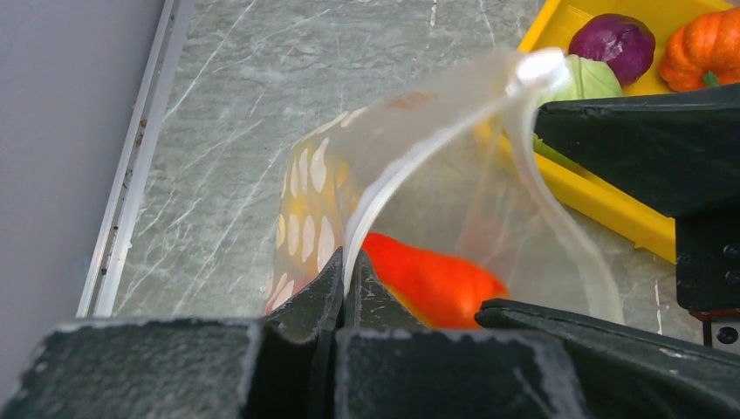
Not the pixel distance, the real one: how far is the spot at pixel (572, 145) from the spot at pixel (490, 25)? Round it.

35 cm.

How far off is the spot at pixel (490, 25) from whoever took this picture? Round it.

42 cm.

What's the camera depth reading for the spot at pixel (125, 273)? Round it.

36 cm.

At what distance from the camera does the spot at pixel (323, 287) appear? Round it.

10 cm.

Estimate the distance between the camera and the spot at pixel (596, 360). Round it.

8 cm.

